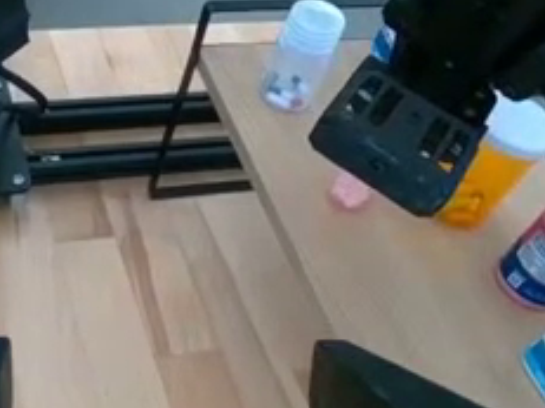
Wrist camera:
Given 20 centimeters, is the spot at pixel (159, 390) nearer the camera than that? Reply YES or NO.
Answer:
NO
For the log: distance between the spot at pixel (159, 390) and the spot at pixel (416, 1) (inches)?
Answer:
11.6 inches
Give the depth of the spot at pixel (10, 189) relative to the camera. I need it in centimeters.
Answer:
54.1 centimeters
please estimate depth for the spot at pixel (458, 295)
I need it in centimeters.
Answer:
43.2 centimeters
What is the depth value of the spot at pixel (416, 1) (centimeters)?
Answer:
33.0 centimeters
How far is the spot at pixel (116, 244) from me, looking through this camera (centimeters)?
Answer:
56.9 centimeters
